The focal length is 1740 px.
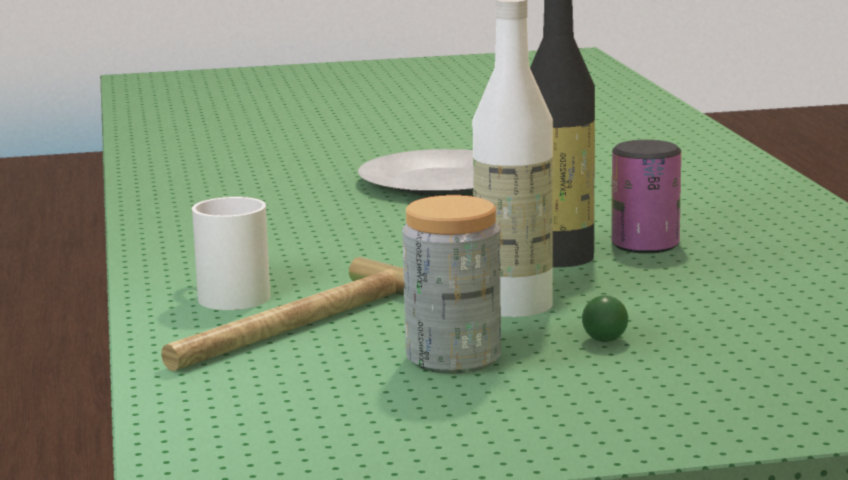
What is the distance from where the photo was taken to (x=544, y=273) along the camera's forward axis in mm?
1678

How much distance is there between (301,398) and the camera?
1485 mm

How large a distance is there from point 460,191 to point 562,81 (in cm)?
36.7

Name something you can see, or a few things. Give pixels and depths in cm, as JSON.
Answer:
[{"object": "plate", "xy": [423, 171], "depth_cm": 221.4}, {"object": "can", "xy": [646, 196], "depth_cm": 184.4}]

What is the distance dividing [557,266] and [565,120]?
157mm

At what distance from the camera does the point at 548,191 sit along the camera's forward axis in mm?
1661

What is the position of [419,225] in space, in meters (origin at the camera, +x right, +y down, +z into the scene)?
(-0.004, -0.013, 1.504)

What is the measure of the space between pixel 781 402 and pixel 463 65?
154.4 centimetres

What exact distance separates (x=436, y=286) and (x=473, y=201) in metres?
0.089

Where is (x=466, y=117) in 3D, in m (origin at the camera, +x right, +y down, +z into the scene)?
(0.062, -0.178, 2.531)

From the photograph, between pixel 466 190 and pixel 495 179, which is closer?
pixel 495 179

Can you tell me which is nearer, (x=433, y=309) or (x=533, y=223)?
(x=433, y=309)

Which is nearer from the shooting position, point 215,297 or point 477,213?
point 477,213

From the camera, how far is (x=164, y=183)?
220.2cm

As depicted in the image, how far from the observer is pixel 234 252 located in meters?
1.700

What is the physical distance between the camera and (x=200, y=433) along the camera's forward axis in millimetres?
1416

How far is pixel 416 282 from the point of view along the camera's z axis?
1518 mm

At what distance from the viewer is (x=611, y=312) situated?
5.186 ft
